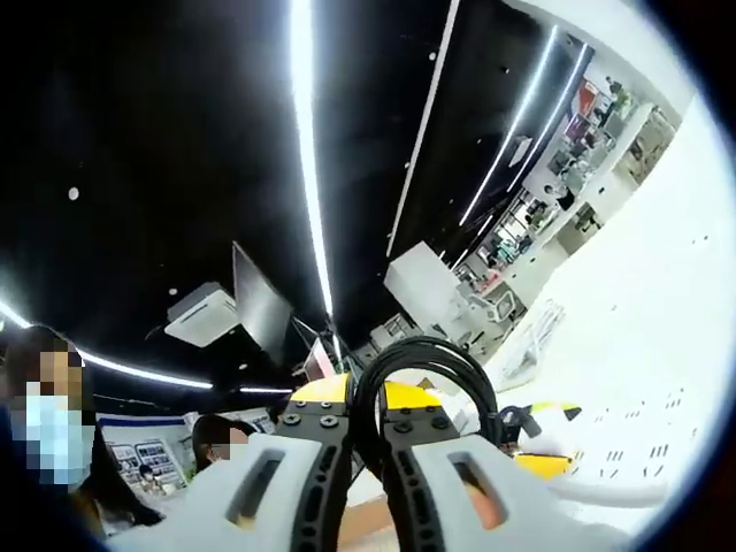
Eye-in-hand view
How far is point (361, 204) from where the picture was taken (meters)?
3.273
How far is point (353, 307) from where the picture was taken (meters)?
5.670
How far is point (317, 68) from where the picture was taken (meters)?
1.459
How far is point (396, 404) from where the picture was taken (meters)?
0.082
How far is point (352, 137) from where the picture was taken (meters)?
2.306
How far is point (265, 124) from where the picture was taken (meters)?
1.713
